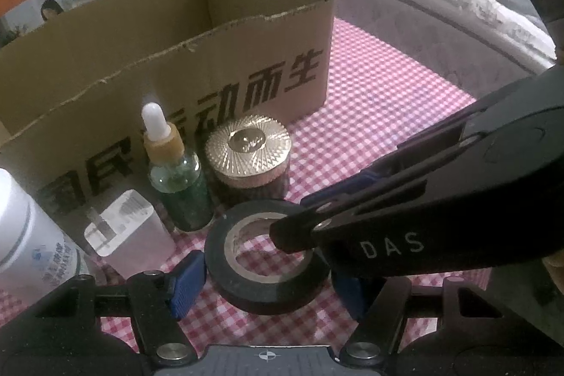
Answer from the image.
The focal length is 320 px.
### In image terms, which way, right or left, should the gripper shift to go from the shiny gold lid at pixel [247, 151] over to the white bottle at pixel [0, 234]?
left

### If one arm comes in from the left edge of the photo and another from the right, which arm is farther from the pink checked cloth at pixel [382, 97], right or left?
left

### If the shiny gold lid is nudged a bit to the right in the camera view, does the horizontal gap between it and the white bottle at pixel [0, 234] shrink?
no

